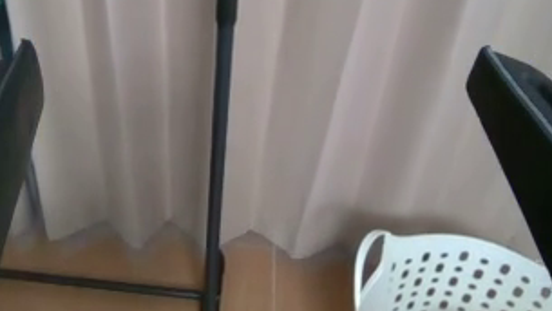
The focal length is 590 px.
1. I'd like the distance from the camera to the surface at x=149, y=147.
1194 millimeters
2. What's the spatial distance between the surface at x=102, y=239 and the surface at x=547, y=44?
1012 millimeters
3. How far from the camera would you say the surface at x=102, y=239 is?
1389 millimeters
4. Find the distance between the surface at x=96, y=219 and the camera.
1366 millimeters
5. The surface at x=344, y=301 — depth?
1371 millimeters
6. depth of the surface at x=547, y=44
1015 millimeters
